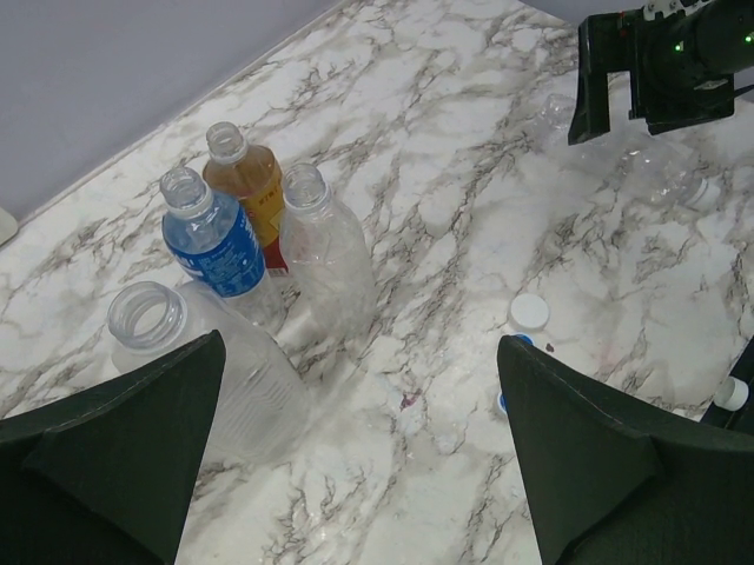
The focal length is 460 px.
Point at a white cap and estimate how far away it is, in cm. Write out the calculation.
Pixel: (530, 311)
Edge pixels: (510, 313), (549, 313)
Size in pixels = 549 - 510 = 39 px
Physical size ≈ 3.8 cm
Distance = focal length · physical size / size in pixels = 460 · 3.8 / 39 = 44.8 cm
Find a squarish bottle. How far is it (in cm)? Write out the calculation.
Pixel: (325, 253)
Edge pixels: (290, 269), (361, 233)
Size in pixels = √((361 - 290)² + (269 - 233)²) = 80 px
Physical size ≈ 6.2 cm
Distance = focal length · physical size / size in pixels = 460 · 6.2 / 80 = 35.6 cm
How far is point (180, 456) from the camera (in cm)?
11.7
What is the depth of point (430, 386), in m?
0.45
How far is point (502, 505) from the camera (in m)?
0.39
